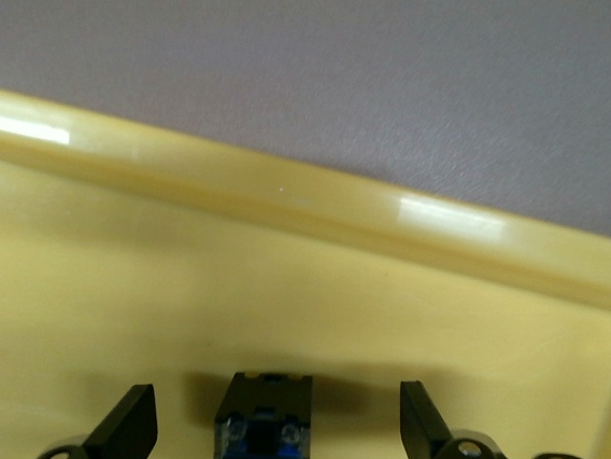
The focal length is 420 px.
Q: Quick check: is the yellow tray @ [282, 202] more than 100 mm away from the fingertips on the gripper, as the crow flies? Write 1 for yes and 0 for no.
A: 0
Q: Is the black-bodied button farther from the gripper's fingertips than 60 mm, taking the shortest straight path? Write 1 for yes and 0 for no.
A: 0
